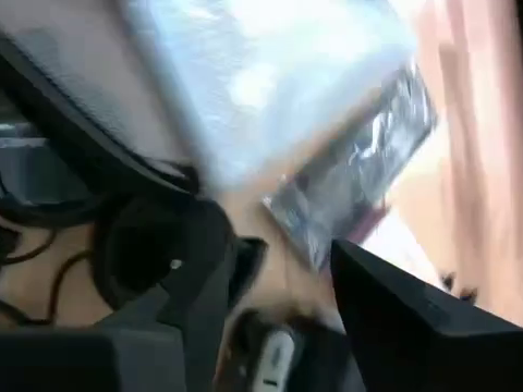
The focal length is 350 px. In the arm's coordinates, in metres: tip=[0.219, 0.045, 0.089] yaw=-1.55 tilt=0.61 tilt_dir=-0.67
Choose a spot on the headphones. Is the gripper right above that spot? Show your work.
Headphones: pixel (32, 175)
Going straight down, the gripper lands at: (202, 244)
Gap right in the picture: about -0.086 m
Gap up in the picture: about 0.034 m
Picture right, in the arm's axes = (cos(yaw), sin(yaw)) = (cos(-1.55), sin(-1.55)) = (0.021, -1.000)
Picture up, in the arm's axes = (-sin(yaw), cos(yaw)) = (1.000, 0.021)
Move = gap right * picture right + gap up * picture up = -0.086 * (0.021, -1.000) + 0.034 * (1.000, 0.021) = (0.032, 0.087) m
New position = tip + move = (0.219, 0.045) + (0.032, 0.087) = (0.251, 0.132) m
Distance to move = sqrt(0.032^2 + 0.087^2) = 0.093 m
Lined up (within 0.02 m)? 0.093 >= 0.02, so no
